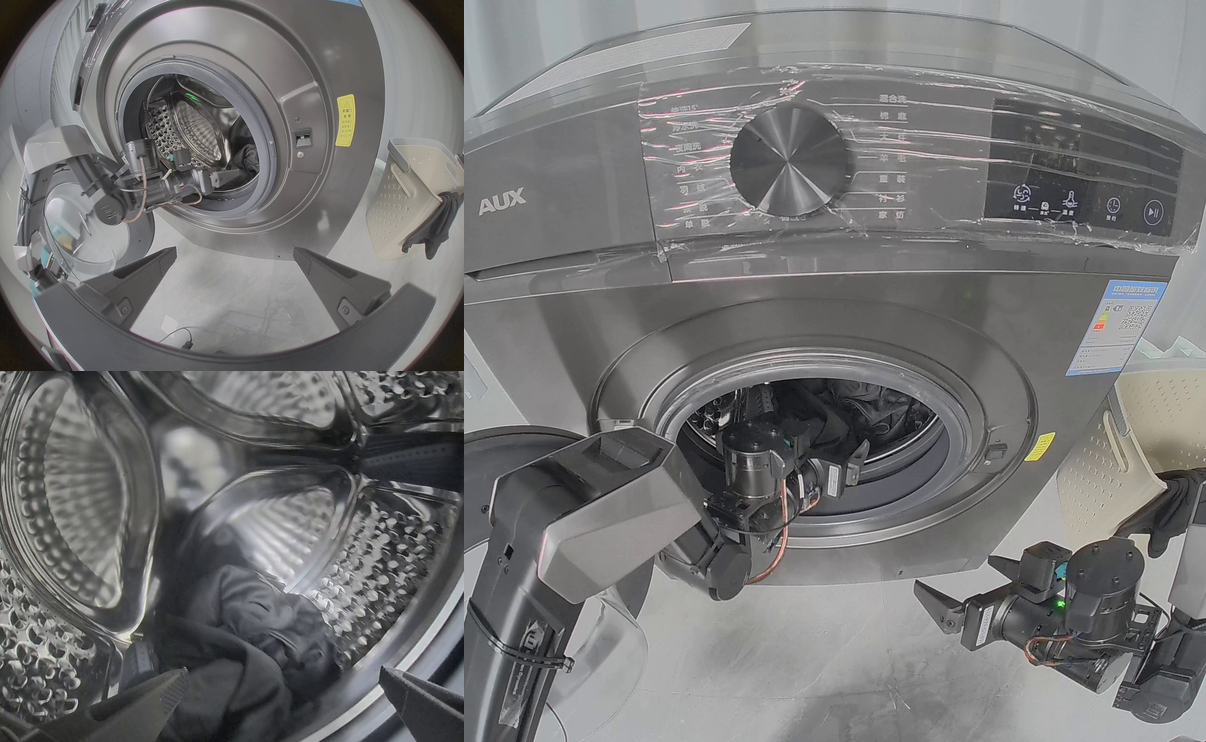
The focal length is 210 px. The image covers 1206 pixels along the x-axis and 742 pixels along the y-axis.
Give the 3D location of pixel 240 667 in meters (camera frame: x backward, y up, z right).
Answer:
(-0.126, -0.073, 0.003)

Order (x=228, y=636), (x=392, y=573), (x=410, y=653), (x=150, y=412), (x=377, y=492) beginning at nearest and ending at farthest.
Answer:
(x=410, y=653) → (x=228, y=636) → (x=150, y=412) → (x=392, y=573) → (x=377, y=492)

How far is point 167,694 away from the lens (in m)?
0.081

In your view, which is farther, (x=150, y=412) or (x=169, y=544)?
(x=169, y=544)

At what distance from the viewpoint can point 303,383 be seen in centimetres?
22.2

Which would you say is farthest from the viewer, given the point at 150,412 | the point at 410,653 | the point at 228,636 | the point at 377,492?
the point at 377,492

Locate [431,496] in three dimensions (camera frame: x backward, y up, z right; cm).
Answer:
(-15.8, 7.4, 21.9)

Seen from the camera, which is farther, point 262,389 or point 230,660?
point 262,389

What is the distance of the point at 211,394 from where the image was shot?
18.5 cm

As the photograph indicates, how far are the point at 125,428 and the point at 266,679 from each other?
0.248 meters

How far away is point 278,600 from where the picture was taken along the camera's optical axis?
0.234m

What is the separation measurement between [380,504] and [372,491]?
0.026 m

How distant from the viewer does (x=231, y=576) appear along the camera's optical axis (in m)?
0.253

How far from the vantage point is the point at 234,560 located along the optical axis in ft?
0.971

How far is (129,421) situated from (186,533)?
0.129 meters

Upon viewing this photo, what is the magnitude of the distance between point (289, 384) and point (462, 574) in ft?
0.939

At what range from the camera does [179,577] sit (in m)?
0.264

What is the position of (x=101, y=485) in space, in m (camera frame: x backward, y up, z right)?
(-0.200, 0.074, -0.140)

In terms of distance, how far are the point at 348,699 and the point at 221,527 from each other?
219 millimetres

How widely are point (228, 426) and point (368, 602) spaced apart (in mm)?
269

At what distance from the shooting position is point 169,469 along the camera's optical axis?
0.200 m

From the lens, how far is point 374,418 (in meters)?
0.218

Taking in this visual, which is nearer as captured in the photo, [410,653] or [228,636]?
[410,653]
